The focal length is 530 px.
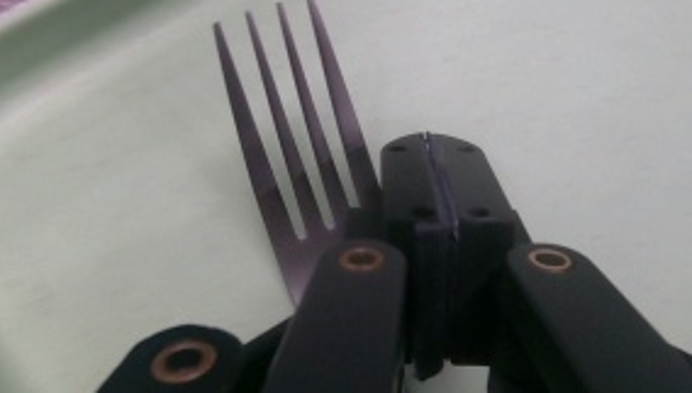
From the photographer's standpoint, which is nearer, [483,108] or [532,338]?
[532,338]

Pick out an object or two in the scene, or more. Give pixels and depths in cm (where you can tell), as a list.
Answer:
- tray floor (663, 86): 11.8 cm
- dark metal fork (315, 247)

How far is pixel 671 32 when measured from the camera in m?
0.121

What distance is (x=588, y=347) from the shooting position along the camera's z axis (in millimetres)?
58

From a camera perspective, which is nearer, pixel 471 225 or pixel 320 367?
pixel 320 367

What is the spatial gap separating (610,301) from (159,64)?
93 millimetres

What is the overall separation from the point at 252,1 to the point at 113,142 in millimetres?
40

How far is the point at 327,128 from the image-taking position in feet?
0.363

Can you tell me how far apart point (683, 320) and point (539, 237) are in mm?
37

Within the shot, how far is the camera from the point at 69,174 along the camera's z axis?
105mm

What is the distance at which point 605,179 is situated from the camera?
0.112 meters

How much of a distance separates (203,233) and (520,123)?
0.070 m

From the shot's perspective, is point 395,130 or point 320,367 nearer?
point 320,367

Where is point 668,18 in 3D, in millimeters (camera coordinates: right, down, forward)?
(77, -42, 122)

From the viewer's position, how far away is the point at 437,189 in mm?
89

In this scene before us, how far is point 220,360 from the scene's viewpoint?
63 mm

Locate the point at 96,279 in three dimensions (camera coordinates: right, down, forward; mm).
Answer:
(-46, 16, 101)

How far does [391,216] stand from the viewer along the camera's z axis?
0.082 m
